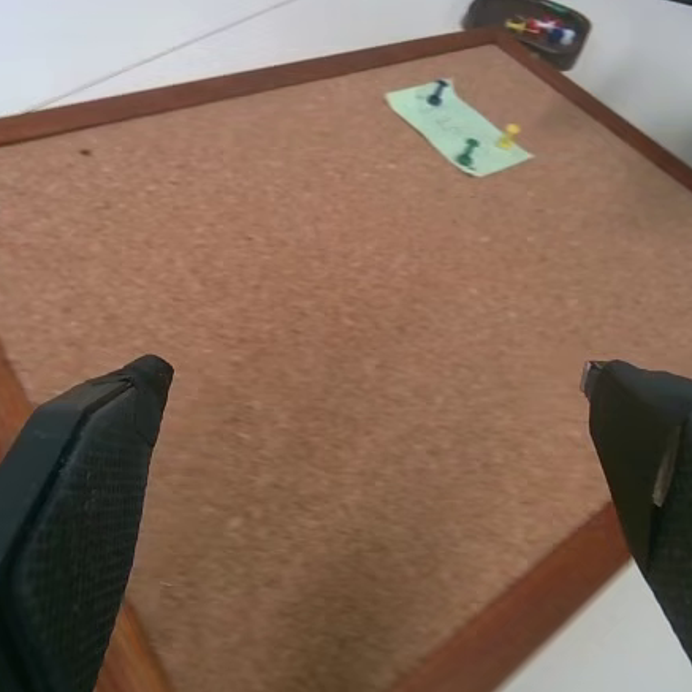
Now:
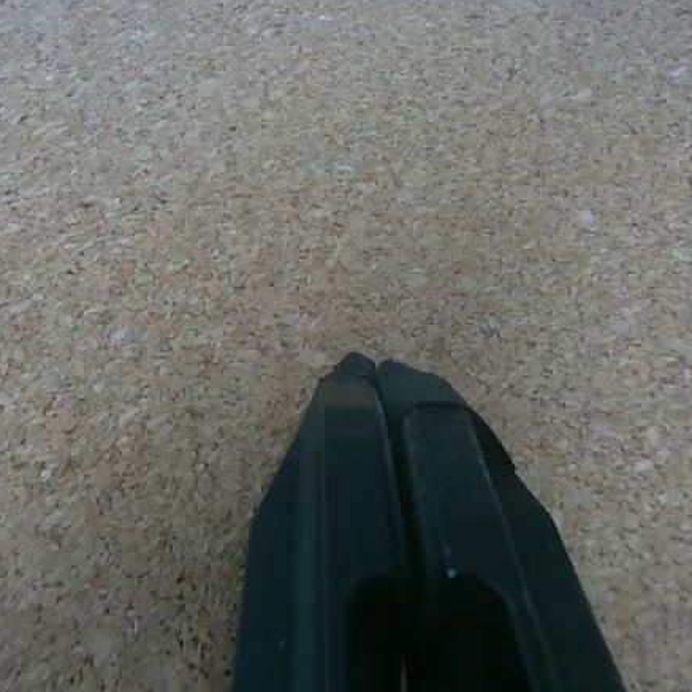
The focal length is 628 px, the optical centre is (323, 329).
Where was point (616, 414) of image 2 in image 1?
[470, 367]
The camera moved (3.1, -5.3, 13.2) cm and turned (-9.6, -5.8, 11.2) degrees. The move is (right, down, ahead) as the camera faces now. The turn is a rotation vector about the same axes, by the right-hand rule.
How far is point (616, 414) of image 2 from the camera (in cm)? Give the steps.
Match in image 1: (470, 367)
Lens distortion: small
With the camera's turn undone = (470, 367) rotated by (9.6, 5.8, -11.2) degrees = (534, 225)
Parallax in y = 225 − 414 = -189 px
Pixels from centre = 225 − 329 = -104 px
Depth = (focal length × move down − pixels from centre × move ahead) / parallax = (628 × (-5.3) − (-104) × 13.2) / (-189) = (-3328.4 − (-1372.8)) / (-189) = -1955.6 / (-189) = 10.3 cm
